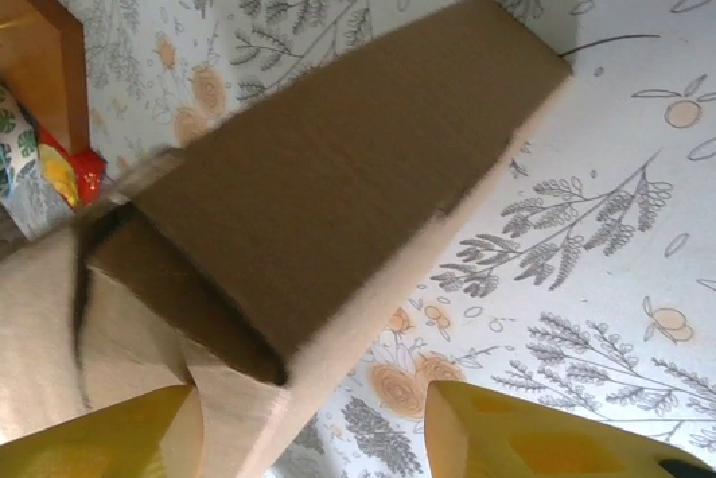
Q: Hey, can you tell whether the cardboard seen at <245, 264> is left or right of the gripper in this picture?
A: Left
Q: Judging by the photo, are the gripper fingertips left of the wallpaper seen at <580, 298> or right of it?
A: Left
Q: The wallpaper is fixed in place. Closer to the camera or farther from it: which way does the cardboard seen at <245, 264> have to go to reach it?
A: Farther
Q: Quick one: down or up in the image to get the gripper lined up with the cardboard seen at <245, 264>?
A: Up
